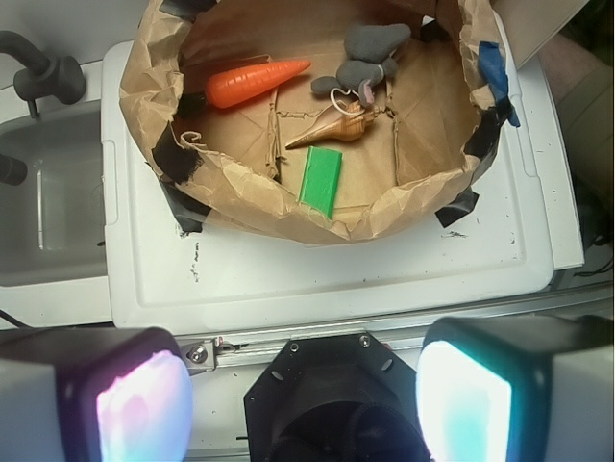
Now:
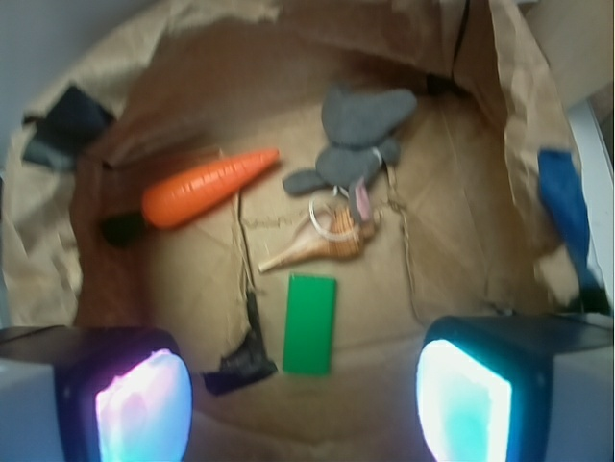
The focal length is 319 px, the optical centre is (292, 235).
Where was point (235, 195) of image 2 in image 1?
[274, 93]
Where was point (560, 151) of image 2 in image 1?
[492, 42]
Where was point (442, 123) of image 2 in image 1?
[428, 61]
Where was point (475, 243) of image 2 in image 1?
[445, 147]
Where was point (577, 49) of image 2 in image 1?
[527, 18]
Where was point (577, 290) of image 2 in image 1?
[493, 102]
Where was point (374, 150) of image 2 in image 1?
[378, 66]
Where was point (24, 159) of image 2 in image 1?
[162, 8]
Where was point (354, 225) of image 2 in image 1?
[360, 110]
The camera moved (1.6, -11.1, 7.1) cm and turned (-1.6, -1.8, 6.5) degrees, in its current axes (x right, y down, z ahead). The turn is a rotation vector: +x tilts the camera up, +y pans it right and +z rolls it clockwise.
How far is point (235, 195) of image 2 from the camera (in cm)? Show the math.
Match in image 1: (274, 93)
Lens distortion: small
Without the rotation = (274, 93) rotated by (1.6, 1.8, -6.5) degrees = (267, 85)
Shift in y = 85 - 195 = -110 px
Pixels from centre = 85 - 235 = -150 px
Depth = (focal length · move down - pixels from centre · move ahead) / shift = (319 · (-11.1) - (-150) · 7.1) / (-110) = (-3540.9 - (-1065)) / (-110) = -2475.9 / (-110) = 22.5 cm
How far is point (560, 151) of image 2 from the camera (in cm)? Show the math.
Match in image 1: (492, 42)
Lens distortion: too large to triangulate
Depth by eye ≈ 11.4 cm
